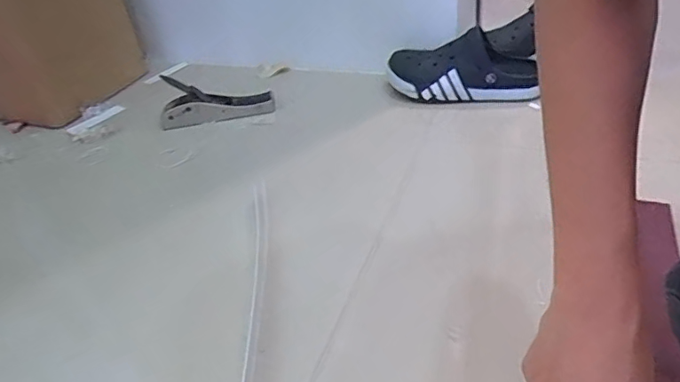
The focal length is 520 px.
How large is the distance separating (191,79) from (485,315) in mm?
828

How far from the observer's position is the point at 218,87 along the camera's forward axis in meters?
1.112

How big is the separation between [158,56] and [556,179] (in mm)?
1242

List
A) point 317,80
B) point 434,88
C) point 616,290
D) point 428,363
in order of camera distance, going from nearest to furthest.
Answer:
1. point 616,290
2. point 428,363
3. point 434,88
4. point 317,80

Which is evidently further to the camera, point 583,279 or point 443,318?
point 443,318

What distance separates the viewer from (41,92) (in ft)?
4.360

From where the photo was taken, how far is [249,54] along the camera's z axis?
1.526 metres

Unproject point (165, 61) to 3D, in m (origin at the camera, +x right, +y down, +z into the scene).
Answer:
(-0.474, -0.351, 1.407)

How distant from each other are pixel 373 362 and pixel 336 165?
329mm

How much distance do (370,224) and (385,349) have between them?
0.179 meters

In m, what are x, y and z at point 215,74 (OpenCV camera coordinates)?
(-0.270, -0.252, 1.119)

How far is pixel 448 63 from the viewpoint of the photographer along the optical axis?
0.882m

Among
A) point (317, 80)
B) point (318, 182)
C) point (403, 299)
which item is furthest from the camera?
point (317, 80)

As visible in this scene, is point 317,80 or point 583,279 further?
point 317,80

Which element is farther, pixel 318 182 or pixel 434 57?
pixel 434 57

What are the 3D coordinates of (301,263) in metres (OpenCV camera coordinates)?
(-0.044, 0.083, 0.596)

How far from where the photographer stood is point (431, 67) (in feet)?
2.959

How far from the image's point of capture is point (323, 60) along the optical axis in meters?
1.037

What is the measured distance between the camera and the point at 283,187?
695 mm

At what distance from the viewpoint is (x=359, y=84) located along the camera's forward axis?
40.40 inches

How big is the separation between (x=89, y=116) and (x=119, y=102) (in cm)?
7.5

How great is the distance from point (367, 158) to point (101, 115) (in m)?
0.567

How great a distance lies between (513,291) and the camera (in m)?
0.548
